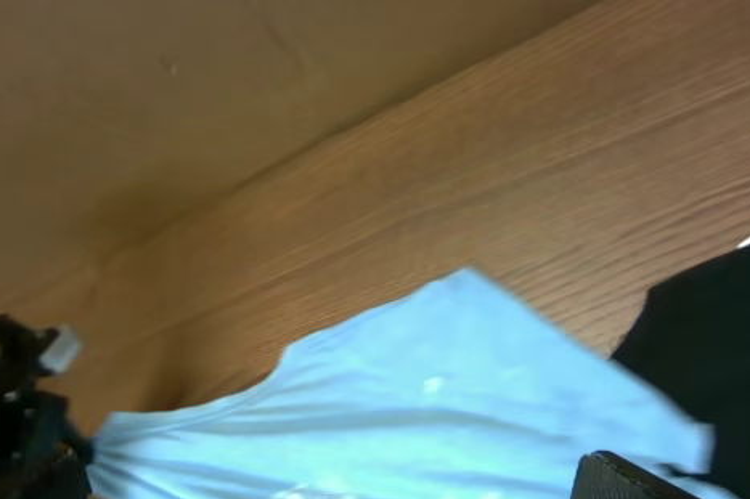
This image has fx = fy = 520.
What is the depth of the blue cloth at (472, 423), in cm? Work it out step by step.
True span ≈ 52.8 cm
Endpoints: (106, 423), (697, 423)
Span in pixels = 697 − 106 = 591 px
Distance from the camera = focal length × true span ÷ span in pixels = 520 × 52.8 ÷ 591 = 46.5 cm
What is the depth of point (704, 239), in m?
0.417
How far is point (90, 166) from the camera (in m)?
0.593
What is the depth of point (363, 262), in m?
0.559
